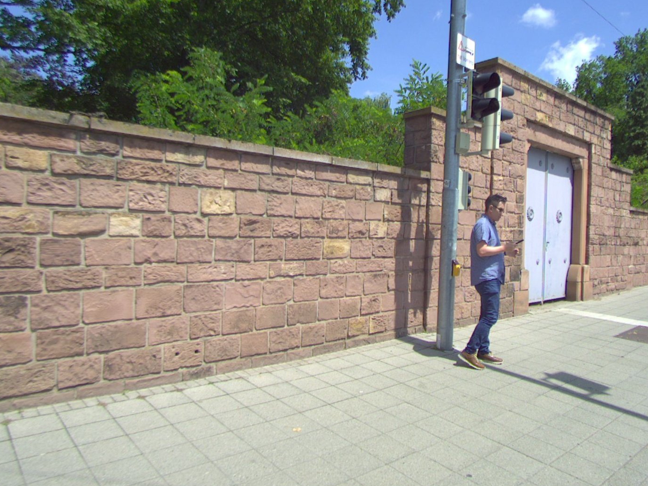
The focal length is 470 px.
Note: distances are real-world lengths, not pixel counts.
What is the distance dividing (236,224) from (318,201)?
104 cm

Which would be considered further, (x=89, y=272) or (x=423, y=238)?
(x=423, y=238)

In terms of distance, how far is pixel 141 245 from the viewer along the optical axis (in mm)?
3840

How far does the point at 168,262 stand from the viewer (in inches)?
158

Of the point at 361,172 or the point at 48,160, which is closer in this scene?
the point at 48,160

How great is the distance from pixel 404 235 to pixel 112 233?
3531 mm

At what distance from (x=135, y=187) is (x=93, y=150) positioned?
0.40 meters

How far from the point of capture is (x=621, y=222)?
10.8 m

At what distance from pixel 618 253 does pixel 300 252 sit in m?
9.10

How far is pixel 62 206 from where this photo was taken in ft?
11.4

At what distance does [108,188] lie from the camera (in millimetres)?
3660

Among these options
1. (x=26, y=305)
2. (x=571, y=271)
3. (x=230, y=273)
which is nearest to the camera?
(x=26, y=305)

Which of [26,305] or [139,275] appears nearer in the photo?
[26,305]

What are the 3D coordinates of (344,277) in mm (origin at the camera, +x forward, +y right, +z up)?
(5323, 233, -379)

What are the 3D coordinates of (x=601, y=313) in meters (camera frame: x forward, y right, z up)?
(8.02, 4.79, -1.17)

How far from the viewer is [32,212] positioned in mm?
3331

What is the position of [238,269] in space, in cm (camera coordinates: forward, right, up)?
(446, -82, -24)

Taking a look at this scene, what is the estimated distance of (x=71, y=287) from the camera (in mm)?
3537

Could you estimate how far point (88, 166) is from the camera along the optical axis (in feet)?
11.7

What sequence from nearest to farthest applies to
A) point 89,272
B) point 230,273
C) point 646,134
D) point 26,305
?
point 26,305 < point 89,272 < point 230,273 < point 646,134

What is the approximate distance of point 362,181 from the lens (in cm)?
547

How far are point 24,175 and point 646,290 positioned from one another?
41.3 ft

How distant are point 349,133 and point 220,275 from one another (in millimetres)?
5102
